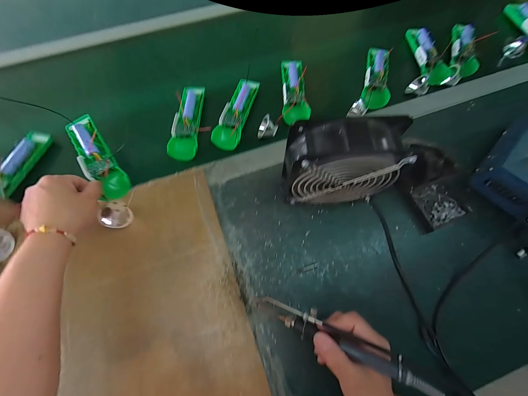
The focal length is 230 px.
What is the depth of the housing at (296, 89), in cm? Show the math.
Edge pixels: (290, 60), (291, 125)
True span ~ 12.7 cm
Span in pixels = sqrt((291 - 290)**2 + (125 - 60)**2) = 65 px
Depth = focal length * true span / span in pixels = 230 * 12.7 / 65 = 44.9 cm
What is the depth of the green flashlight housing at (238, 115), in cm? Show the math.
Edge pixels: (247, 79), (221, 150)
True span ~ 14.4 cm
Span in pixels = sqrt((247 - 221)**2 + (150 - 79)**2) = 76 px
Depth = focal length * true span / span in pixels = 230 * 14.4 / 76 = 43.6 cm
